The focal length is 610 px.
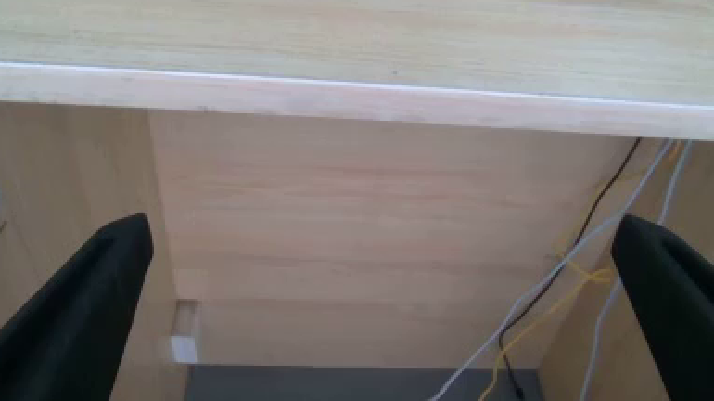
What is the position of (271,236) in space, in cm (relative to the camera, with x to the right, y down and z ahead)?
(-14.1, 6.2, 99.5)

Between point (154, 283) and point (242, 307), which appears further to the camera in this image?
point (242, 307)

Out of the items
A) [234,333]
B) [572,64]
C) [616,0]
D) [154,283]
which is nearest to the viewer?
[572,64]

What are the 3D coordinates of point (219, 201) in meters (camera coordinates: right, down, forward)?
(-0.212, 0.004, 0.937)

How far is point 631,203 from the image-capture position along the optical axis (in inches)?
38.75

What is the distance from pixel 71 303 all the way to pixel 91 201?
55.2 cm

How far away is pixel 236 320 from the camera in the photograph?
3.709 feet

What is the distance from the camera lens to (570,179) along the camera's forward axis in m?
0.951

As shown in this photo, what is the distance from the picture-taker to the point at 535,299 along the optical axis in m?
1.137

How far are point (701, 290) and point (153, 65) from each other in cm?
21.8

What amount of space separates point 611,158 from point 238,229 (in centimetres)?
58.1

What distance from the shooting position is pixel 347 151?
89.3cm

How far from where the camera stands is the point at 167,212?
94.4 centimetres

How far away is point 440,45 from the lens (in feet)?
0.995

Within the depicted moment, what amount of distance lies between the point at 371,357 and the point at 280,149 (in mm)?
545

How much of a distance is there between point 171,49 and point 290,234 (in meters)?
0.734

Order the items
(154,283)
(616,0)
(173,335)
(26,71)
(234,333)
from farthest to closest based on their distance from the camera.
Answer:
(234,333)
(173,335)
(154,283)
(616,0)
(26,71)

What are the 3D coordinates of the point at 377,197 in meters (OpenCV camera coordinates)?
(0.030, -0.001, 0.955)

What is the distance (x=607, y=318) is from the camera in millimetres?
1036

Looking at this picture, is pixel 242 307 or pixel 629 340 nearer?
pixel 629 340

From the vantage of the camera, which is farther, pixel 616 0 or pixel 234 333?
pixel 234 333

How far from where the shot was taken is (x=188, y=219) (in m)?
0.959

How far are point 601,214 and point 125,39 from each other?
88.5 centimetres
